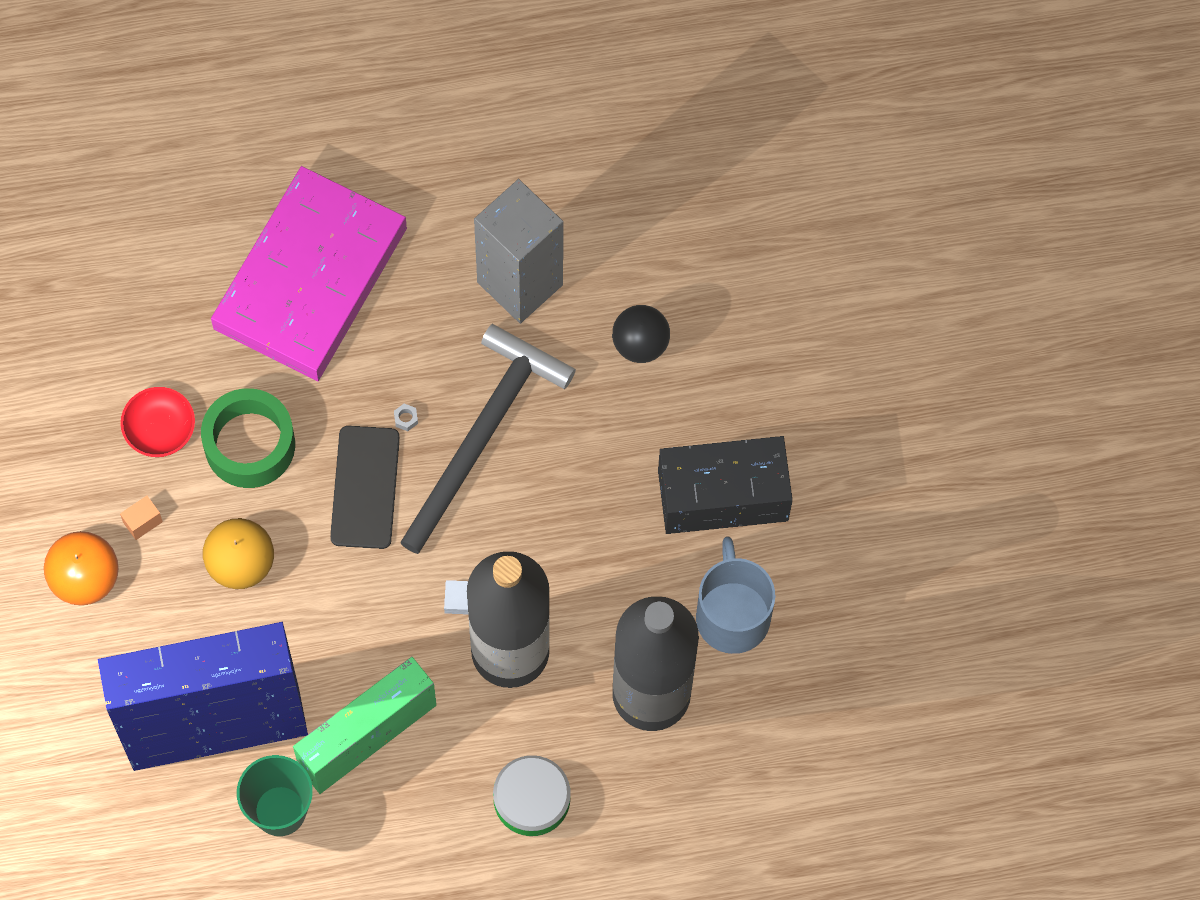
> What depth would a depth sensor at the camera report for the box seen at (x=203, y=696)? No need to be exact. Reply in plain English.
The distance between the camera and the box seen at (x=203, y=696) comes out to 3.9 metres.
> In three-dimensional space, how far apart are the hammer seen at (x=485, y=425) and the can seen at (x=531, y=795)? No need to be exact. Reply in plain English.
The vector from the hammer seen at (x=485, y=425) to the can seen at (x=531, y=795) has a length of 0.4 metres.
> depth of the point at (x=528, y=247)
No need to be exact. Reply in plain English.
The point at (x=528, y=247) lies at roughly 4.1 metres from the camera.
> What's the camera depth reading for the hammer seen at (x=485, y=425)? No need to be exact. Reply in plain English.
In camera coordinates, the hammer seen at (x=485, y=425) has a depth of 4.2 metres.
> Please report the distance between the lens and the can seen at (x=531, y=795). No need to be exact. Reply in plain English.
The can seen at (x=531, y=795) has a depth from the camera of 4.1 metres.
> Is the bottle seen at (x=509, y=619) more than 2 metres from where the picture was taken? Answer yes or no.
Yes
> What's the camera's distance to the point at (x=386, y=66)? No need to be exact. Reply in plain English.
Measured from the camera, the point at (x=386, y=66) is 4.4 metres away.
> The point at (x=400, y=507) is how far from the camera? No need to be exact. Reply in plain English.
The camera depth at the point at (x=400, y=507) is 4.2 metres.
